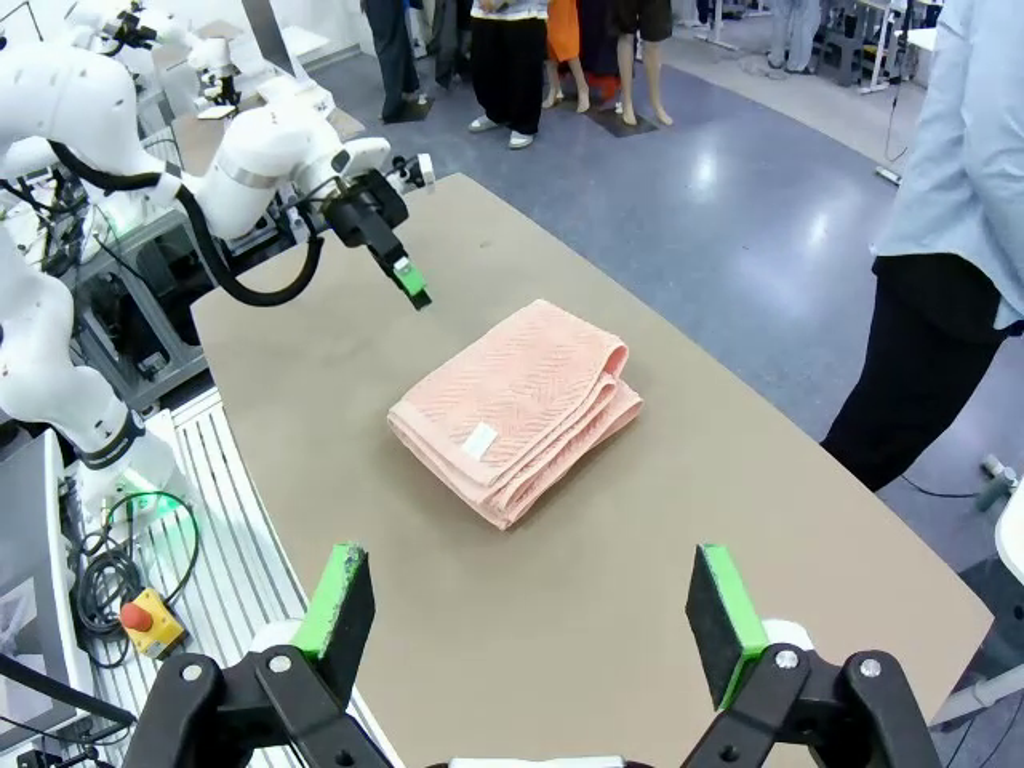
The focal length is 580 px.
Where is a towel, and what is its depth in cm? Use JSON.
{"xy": [503, 420], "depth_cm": 63.6}
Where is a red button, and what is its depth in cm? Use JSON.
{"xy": [136, 620], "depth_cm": 62.4}
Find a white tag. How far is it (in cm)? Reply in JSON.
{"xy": [477, 440], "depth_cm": 62.1}
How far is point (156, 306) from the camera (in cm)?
173.8
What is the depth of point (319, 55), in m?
4.810
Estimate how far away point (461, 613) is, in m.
0.567
